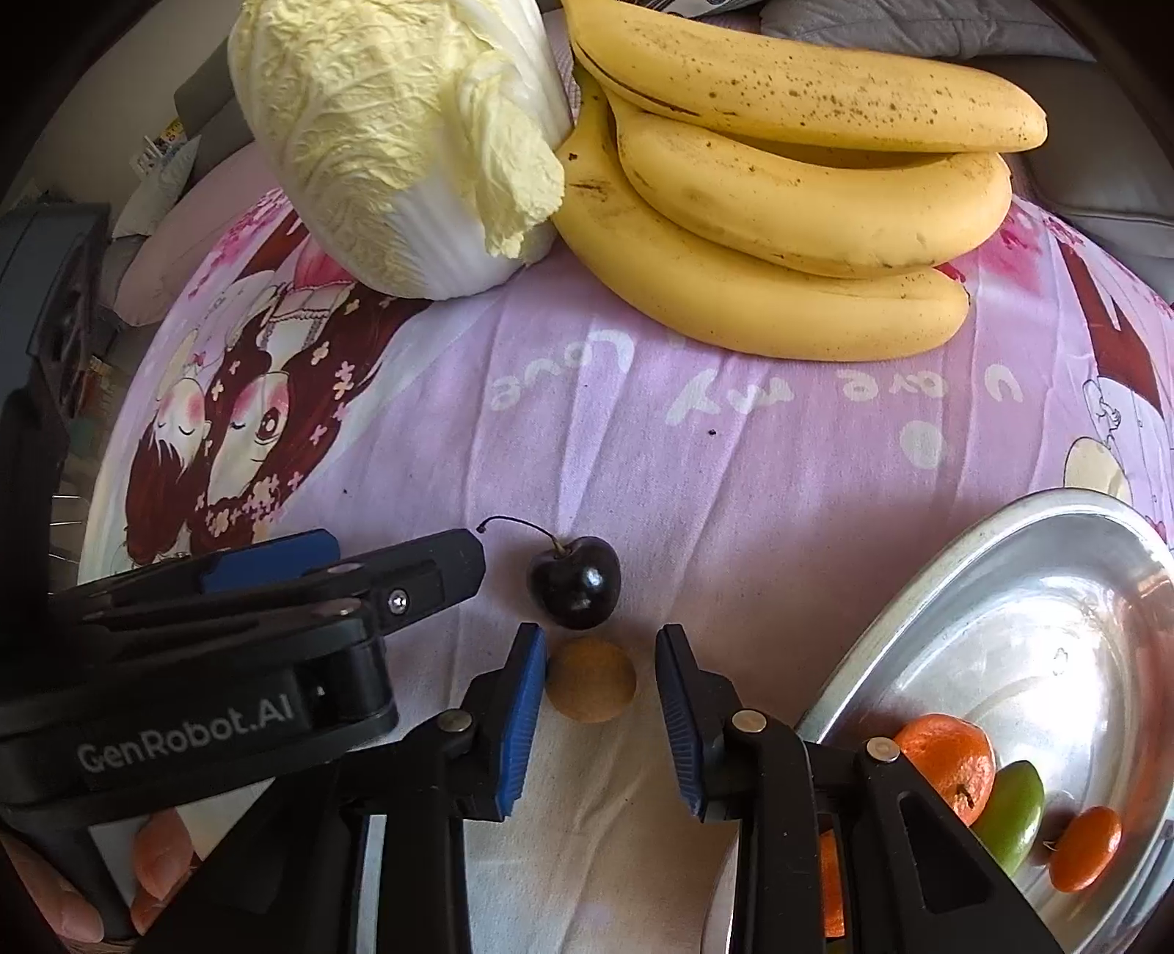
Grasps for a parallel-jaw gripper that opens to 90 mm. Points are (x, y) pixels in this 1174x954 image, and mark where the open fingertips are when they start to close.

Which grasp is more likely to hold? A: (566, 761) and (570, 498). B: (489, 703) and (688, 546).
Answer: A

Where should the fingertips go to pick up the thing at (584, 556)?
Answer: [[575, 757], [594, 502]]

